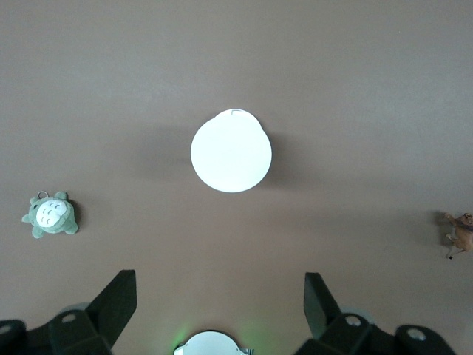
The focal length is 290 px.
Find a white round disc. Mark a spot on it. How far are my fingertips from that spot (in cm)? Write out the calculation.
Where the fingertips would meet: pixel (220, 289), depth: about 16.4 cm
White round disc: pixel (230, 148), depth: about 40.7 cm
Forward = object depth - fingertip depth = 40.7 - 16.4 = 24.3 cm
Right of the fingertips: about -0.1 cm
Down from the fingertips: about -10.8 cm
Total distance = sqrt(forward^2 + right^2 + down^2) = sqrt(24.3^2 + (-0.1)^2 + (-10.8)^2) = 26.6 cm
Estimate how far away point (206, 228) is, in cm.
65.7
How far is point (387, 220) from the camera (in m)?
0.648
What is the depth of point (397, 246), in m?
0.658
